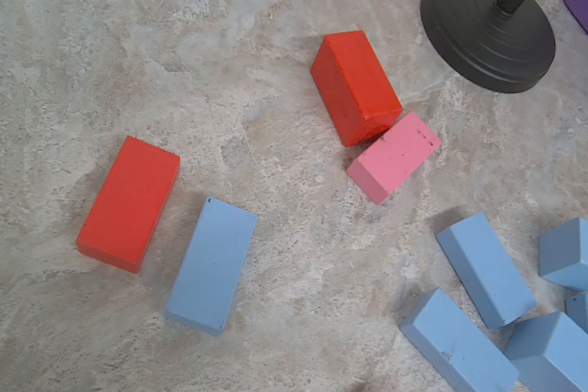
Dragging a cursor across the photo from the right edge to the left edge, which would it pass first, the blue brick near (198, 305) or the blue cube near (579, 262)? The blue cube
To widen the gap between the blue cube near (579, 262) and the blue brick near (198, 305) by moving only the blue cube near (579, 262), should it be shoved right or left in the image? Right
